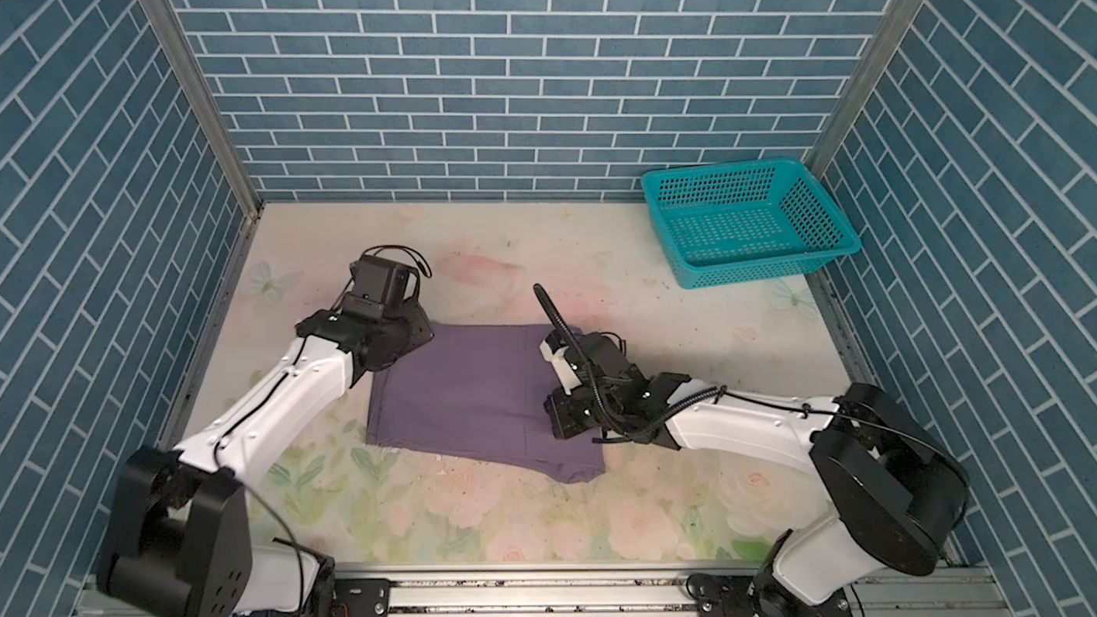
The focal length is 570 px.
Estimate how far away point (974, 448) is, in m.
0.81
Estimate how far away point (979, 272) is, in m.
0.79
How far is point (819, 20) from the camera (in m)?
0.96
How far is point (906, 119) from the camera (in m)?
0.94
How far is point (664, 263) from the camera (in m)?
1.14
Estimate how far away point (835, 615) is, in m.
0.75
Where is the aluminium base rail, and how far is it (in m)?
(633, 614), 0.765 m
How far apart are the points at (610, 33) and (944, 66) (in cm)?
50.3
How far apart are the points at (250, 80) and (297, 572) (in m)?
0.88
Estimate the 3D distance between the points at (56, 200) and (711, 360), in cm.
100.3
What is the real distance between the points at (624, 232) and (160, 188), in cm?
86.0
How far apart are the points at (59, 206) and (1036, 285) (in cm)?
123.1
